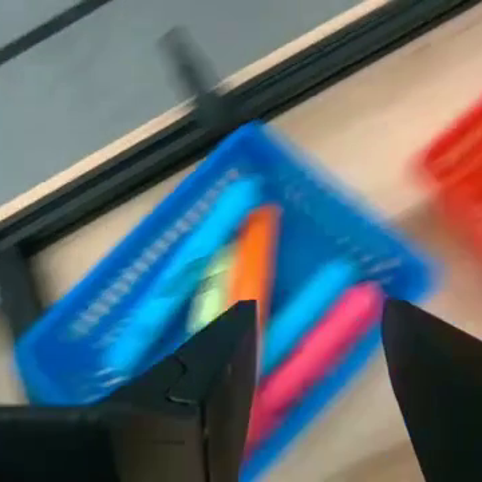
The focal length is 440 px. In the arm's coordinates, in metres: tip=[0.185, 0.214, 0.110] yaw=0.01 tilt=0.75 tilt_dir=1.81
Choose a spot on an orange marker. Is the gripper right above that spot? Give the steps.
Orange marker: at (252, 275)
Spot straight below the gripper: (347, 358)
Offset right in the picture ~ -0.045 m
Offset up in the picture ~ 0.042 m
Picture right, in the arm's axes = (cos(yaw), sin(yaw)) = (cos(0.01), sin(0.01)) = (1.000, 0.010)
Picture up, in the arm's axes = (-sin(yaw), cos(yaw)) = (-0.010, 1.000)
Move = offset right * picture right + offset up * picture up = -0.045 * (1.000, 0.010) + 0.042 * (-0.010, 1.000) = (-0.045, 0.042) m
Target = tip + move = (0.185, 0.214) + (-0.045, 0.042) = (0.140, 0.256) m
Distance to move = sqrt((-0.045)**2 + 0.042**2) = 0.062 m
Lined up (within 0.02 m)? 0.062 >= 0.02, so no
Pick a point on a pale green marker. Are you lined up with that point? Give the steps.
Pale green marker: at (210, 295)
Spot straight below the gripper: (347, 358)
Offset right in the picture ~ -0.066 m
Offset up in the picture ~ 0.033 m
Picture right, in the arm's axes = (cos(yaw), sin(yaw)) = (cos(0.01), sin(0.01)) = (1.000, 0.010)
Picture up, in the arm's axes = (-sin(yaw), cos(yaw)) = (-0.010, 1.000)
Move = offset right * picture right + offset up * picture up = -0.066 * (1.000, 0.010) + 0.033 * (-0.010, 1.000) = (-0.066, 0.032) m
Target = tip + move = (0.185, 0.214) + (-0.066, 0.032) = (0.119, 0.246) m
Distance to move = sqrt((-0.066)**2 + 0.032**2) = 0.073 m
Lined up (within 0.02 m)? 0.073 >= 0.02, so no
